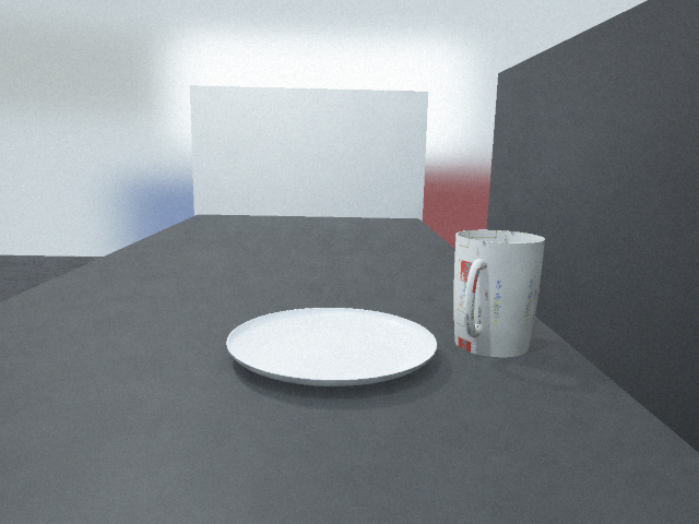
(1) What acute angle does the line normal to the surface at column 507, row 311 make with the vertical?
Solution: 87°
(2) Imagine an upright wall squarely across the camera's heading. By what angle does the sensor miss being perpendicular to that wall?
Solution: 78°
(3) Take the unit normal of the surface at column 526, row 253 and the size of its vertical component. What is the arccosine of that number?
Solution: 90°
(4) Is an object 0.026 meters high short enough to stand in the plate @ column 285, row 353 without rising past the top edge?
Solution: No
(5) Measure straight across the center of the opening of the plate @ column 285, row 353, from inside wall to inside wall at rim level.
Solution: 0.216 meters
